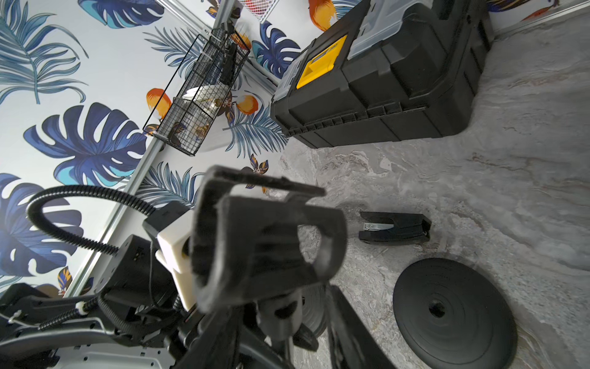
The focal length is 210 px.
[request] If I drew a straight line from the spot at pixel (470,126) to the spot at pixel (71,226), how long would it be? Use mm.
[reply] A string stretched from the spot at pixel (470,126) to the spot at pixel (71,226) would measure 961 mm.
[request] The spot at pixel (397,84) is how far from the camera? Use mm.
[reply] From the viewpoint of this photo, the spot at pixel (397,84) is 274 mm away.
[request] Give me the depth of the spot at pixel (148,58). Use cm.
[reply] The distance from the camera to the spot at pixel (148,58) is 65.5 cm.
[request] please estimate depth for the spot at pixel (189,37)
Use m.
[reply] The spot at pixel (189,37) is at a depth of 0.705 m.
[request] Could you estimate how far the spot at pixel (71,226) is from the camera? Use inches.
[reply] The spot at pixel (71,226) sits 23.2 in from the camera.
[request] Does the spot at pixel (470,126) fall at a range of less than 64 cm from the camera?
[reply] yes
